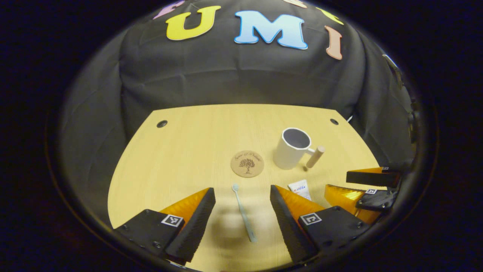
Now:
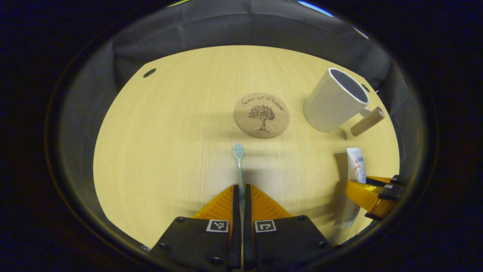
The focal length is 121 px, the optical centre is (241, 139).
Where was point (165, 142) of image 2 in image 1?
[187, 180]
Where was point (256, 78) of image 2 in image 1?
[243, 138]
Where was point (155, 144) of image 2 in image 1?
[179, 181]
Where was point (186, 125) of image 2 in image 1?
[201, 170]
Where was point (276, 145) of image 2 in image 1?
[256, 181]
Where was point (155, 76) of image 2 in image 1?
[168, 129]
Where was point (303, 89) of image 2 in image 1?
[274, 142]
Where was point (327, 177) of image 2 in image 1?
hidden
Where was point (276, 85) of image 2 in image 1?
[255, 142]
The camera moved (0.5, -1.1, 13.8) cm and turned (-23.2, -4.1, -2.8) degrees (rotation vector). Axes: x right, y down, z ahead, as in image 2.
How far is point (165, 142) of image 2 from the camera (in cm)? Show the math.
Same point in image 1: (187, 180)
Lens distortion: too large to triangulate
Depth by eye ≈ 17.4 cm
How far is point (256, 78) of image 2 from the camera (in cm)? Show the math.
Same point in image 1: (243, 138)
Lens distortion: too large to triangulate
Depth by eye ≈ 22.6 cm
